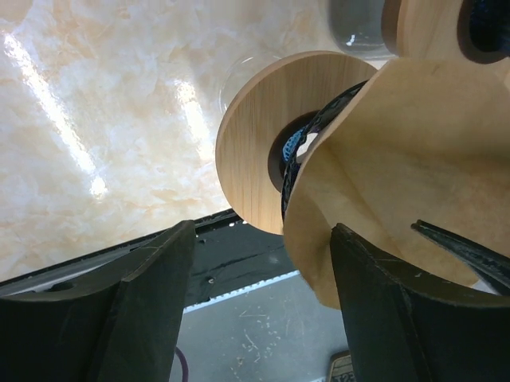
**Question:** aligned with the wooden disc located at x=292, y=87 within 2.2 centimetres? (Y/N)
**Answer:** N

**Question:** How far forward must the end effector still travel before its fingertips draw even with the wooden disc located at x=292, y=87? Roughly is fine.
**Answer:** about 7 centimetres

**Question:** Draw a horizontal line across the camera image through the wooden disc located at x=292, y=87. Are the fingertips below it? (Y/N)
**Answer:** Y

